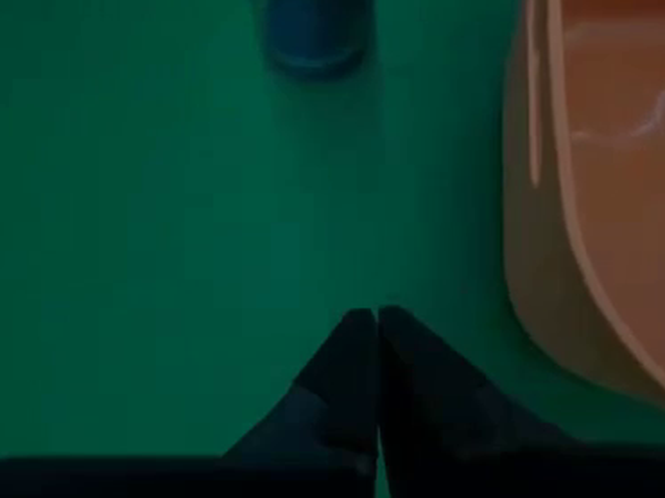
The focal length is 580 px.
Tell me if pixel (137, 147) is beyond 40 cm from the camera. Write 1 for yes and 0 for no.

0

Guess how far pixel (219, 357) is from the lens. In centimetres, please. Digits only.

23.3

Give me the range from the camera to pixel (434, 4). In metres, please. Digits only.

0.267

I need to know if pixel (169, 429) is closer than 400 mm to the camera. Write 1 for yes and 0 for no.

1

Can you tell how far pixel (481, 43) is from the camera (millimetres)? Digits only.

262

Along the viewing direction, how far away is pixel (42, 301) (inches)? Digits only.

9.5

